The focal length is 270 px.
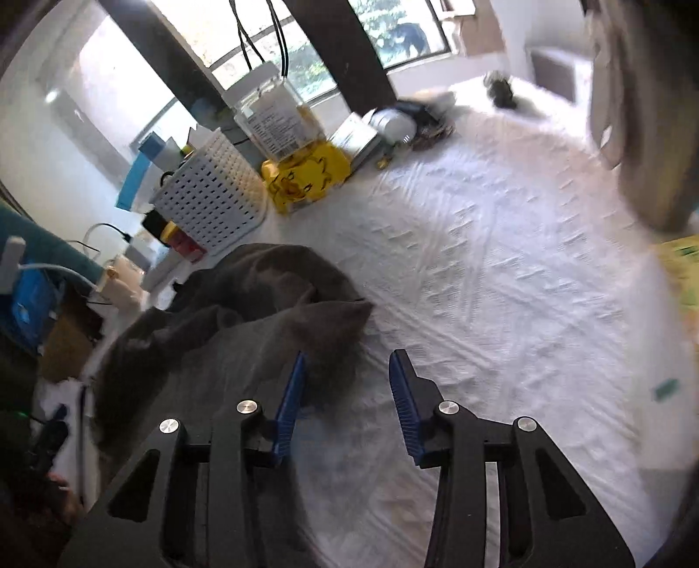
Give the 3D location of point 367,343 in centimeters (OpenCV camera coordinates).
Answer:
(1.3, 3.3, 15.3)

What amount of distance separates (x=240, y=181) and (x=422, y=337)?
25.9 cm

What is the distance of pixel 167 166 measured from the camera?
25.8 cm

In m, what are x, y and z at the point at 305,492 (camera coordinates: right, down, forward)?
(-0.022, 0.115, 0.118)

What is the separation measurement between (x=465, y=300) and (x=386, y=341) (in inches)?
1.97

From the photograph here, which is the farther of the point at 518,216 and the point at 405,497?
the point at 518,216

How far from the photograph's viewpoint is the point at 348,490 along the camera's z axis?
110 mm

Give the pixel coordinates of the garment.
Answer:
(262, 313)

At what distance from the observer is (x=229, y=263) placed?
226mm

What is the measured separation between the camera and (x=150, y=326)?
0.250m

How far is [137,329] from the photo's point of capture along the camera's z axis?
246 millimetres

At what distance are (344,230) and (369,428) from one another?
15.0 cm

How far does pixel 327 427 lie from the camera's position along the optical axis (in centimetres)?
13.6

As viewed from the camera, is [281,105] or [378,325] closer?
[378,325]

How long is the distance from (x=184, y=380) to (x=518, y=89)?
1.630 feet

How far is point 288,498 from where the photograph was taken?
116 millimetres

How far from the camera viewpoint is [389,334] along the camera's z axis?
15.0cm

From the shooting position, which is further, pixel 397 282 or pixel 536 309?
pixel 397 282
